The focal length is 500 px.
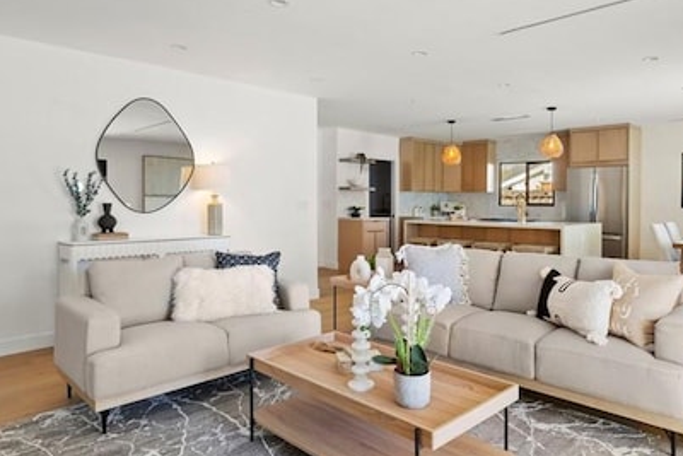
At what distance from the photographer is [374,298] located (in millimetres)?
2147

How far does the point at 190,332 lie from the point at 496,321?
1.86 metres

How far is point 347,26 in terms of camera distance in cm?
353

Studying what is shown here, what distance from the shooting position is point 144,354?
2.83m

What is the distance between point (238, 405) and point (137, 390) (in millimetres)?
586

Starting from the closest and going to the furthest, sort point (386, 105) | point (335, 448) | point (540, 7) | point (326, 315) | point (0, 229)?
point (335, 448) < point (540, 7) < point (0, 229) < point (326, 315) < point (386, 105)

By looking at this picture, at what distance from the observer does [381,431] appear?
7.81 feet

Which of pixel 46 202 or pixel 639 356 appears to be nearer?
pixel 639 356

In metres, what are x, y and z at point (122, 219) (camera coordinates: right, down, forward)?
(-1.98, -0.09, 4.73)

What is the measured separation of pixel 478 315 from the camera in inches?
129

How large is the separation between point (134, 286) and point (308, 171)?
3.11 metres

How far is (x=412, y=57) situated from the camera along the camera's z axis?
422 cm

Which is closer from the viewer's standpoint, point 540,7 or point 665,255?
point 540,7

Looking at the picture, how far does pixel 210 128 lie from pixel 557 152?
166 inches

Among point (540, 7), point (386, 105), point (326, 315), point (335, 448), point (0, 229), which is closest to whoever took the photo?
point (335, 448)

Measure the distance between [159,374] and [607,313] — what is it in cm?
250

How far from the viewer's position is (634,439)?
250 centimetres

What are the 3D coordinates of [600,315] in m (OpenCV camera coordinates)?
(1.44, 0.48, 2.67)

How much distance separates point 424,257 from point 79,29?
3068 millimetres

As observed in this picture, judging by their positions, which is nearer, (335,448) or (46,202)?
(335,448)

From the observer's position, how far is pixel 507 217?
973 cm

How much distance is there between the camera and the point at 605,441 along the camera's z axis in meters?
2.49

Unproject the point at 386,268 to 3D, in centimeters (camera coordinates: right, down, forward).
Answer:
(36, 30, 378)
